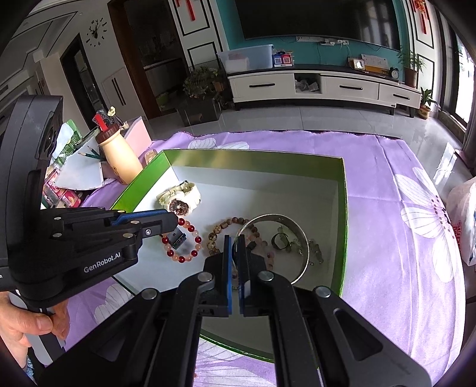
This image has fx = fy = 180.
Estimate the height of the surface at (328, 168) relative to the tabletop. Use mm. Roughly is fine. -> 59 millimetres
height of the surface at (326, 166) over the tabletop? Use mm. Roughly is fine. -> 61 millimetres
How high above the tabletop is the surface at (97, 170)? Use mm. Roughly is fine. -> 55 millimetres
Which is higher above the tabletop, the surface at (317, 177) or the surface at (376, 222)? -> The surface at (317, 177)
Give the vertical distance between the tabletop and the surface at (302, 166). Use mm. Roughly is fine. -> 56 millimetres
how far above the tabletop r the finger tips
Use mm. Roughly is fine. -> 84 millimetres
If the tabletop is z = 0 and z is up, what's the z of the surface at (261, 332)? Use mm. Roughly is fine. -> 0 millimetres
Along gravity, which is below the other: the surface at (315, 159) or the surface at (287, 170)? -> The surface at (287, 170)
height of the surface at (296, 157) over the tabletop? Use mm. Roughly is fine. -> 69 millimetres
